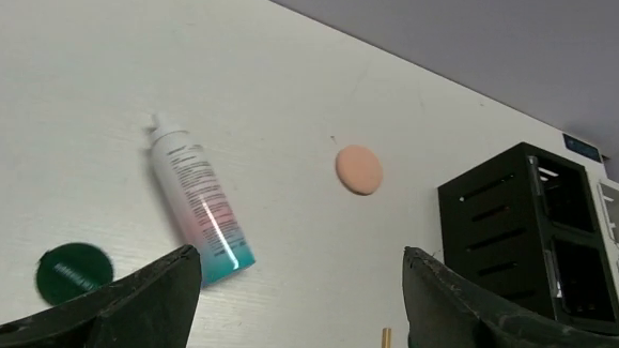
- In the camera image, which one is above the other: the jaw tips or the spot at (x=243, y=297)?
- The jaw tips
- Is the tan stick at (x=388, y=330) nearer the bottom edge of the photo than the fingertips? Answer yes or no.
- Yes
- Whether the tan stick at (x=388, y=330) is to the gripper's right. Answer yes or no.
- Yes
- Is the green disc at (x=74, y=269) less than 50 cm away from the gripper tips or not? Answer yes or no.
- Yes
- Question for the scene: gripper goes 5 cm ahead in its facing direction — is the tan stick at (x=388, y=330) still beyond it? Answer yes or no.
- Yes
